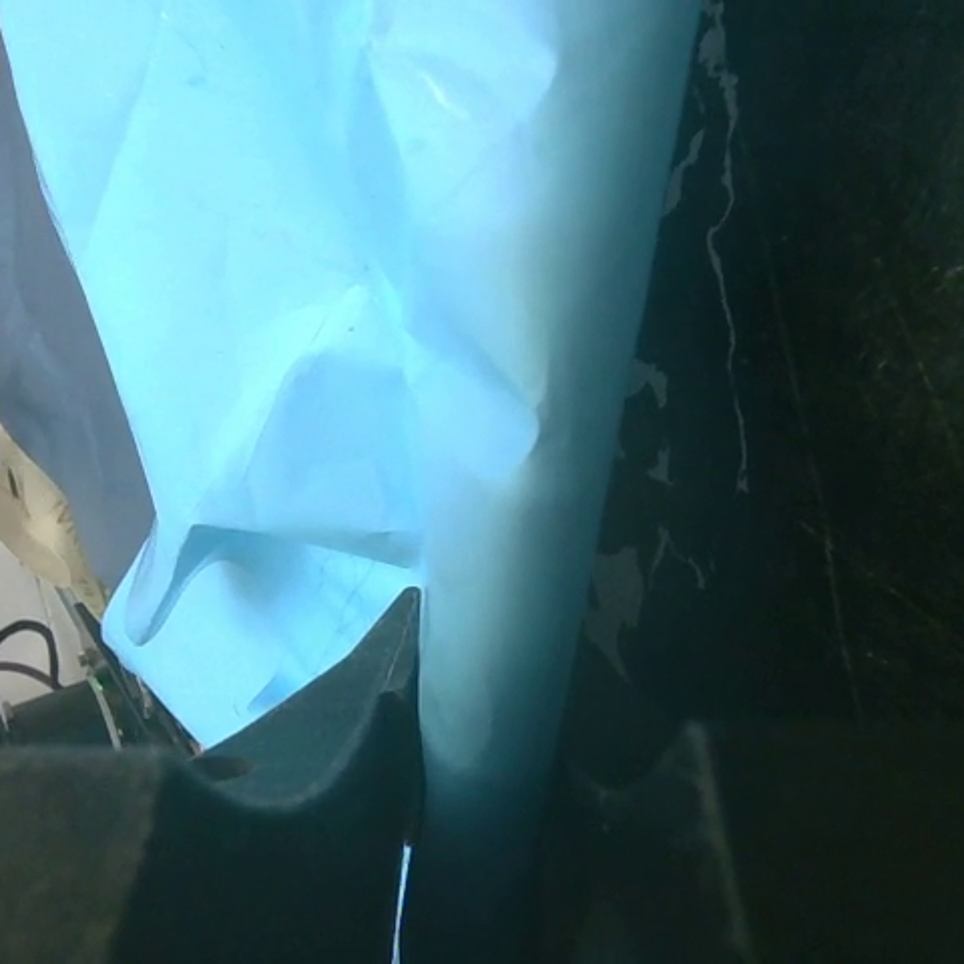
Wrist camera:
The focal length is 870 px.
<question>Is the creased light blue paper sheet at (x=352, y=175) positioned to the left or right of the gripper in this frame?</question>
<answer>Left.</answer>
<question>How much approach distance remains between the fingertips and the creased light blue paper sheet at (x=352, y=175) in cm?</question>
<answer>4 cm.</answer>
